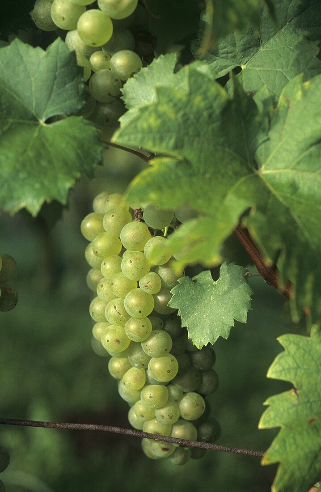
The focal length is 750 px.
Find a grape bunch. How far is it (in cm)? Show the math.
Location: (147, 325)
Opposite edges: (104, 192), (184, 461)
Size in the image = √((184 − 104)² + (461 − 192)²) = 281 px
True size ≈ 15.3 cm
Distance = focal length × true size ÷ size in the image = 750 × 15.3 ÷ 281 = 40.8 cm
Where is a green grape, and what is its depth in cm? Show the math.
Location: (95, 27)
Opposite edges: (86, 10), (103, 44)
Size in the image = √((103 − 86)² + (44 − 10)²) = 38 px
True size ≈ 1.8 cm
Distance = focal length × true size ÷ size in the image = 750 × 1.8 ÷ 38 = 35.5 cm
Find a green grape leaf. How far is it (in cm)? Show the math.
Location: (212, 303)
Opposite edges: (182, 325), (245, 272)
Size in the image = √((245 − 182)² + (325 − 272)²) = 82 px
True size ≈ 4.2 cm
Distance = focal length × true size ÷ size in the image = 750 × 4.2 ÷ 82 = 38.4 cm
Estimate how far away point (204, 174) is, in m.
0.306
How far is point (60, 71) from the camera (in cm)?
34.8
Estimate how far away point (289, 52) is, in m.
0.369
